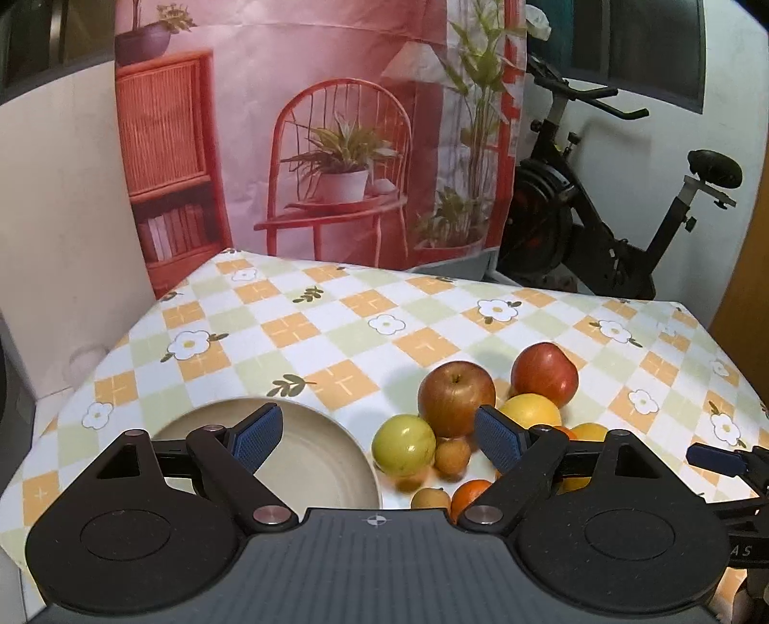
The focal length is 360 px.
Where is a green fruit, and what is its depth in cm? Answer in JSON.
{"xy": [404, 444], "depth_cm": 24.5}
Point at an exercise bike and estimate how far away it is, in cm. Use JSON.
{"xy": [591, 254], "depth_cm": 115.3}
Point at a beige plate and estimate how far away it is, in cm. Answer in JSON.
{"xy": [317, 461], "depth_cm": 26.5}
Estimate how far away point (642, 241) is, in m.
1.150
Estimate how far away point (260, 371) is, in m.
0.358
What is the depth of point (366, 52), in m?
0.707
